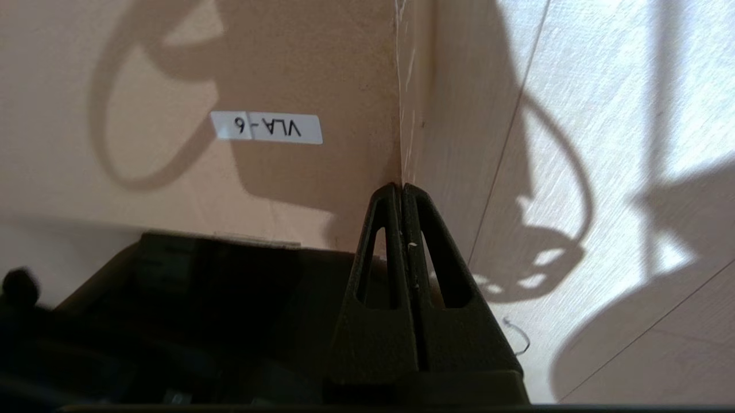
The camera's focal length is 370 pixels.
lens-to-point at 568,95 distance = 0.24 metres
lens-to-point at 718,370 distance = 0.40 metres
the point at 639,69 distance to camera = 0.21 metres
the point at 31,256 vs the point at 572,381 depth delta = 0.12 metres
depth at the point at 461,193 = 0.31 metres
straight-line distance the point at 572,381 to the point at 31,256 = 0.86 metres
